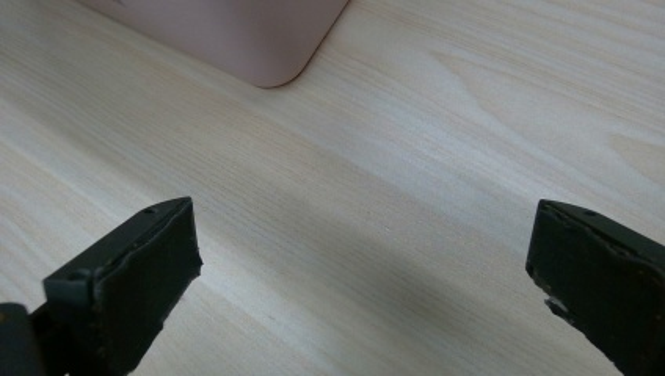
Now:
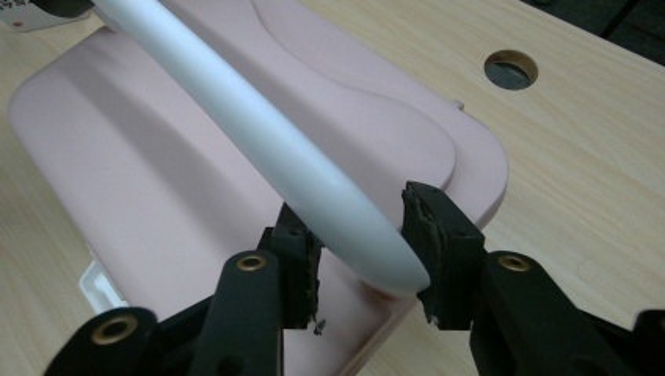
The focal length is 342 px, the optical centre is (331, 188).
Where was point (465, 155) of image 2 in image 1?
out of view
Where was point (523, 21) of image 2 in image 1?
out of view
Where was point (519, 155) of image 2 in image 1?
out of view
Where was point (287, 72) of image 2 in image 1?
out of view
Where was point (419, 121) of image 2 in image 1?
out of view
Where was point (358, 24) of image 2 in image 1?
out of view
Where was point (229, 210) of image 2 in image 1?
out of view
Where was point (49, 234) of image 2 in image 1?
out of view
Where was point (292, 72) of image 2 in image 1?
out of view
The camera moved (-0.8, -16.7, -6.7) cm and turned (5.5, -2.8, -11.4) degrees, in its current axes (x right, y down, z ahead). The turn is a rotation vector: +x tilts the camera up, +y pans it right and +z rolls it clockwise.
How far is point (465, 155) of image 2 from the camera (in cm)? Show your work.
Match in image 1: out of view, so can't triangulate
Depth by eye ≈ 15.6 cm
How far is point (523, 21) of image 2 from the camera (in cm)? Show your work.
Match in image 1: out of view, so can't triangulate
Depth by eye ≈ 34.8 cm
